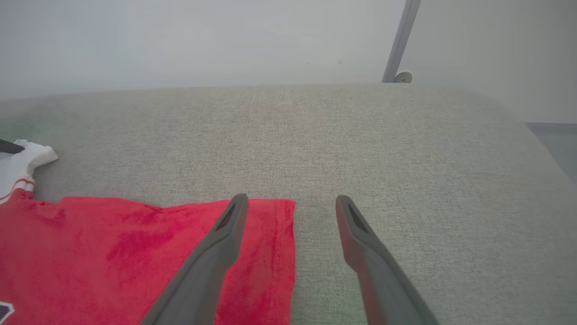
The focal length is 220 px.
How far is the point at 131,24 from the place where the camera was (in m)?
0.403

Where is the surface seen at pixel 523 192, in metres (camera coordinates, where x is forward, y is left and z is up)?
(0.213, -0.236, -0.031)

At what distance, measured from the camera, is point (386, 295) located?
0.201ft

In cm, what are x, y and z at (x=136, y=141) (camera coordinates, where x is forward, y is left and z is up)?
(25.7, 17.6, 2.4)

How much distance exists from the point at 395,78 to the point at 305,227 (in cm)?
49.8

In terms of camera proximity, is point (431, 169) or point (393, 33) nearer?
point (431, 169)

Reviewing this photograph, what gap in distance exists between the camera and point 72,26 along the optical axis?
398mm

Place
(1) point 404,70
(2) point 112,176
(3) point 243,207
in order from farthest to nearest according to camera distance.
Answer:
(1) point 404,70, (2) point 112,176, (3) point 243,207

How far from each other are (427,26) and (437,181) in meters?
0.427

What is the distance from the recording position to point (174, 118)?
0.930ft

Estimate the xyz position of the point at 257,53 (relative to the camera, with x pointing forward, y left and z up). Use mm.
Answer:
(452, 61, 221)

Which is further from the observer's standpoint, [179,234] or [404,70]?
[404,70]

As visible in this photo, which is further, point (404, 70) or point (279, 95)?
point (404, 70)

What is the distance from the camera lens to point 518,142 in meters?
0.259

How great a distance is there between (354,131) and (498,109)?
0.221 meters

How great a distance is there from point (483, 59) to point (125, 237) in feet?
2.464

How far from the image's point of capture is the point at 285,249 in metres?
0.173

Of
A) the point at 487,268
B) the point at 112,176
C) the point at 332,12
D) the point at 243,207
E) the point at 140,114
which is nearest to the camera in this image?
the point at 243,207

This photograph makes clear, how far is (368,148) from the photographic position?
245 mm

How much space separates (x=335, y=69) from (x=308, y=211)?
1.267 ft

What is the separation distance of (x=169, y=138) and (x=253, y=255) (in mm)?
176

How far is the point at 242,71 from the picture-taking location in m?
0.483

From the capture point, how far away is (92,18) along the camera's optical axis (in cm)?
39.1
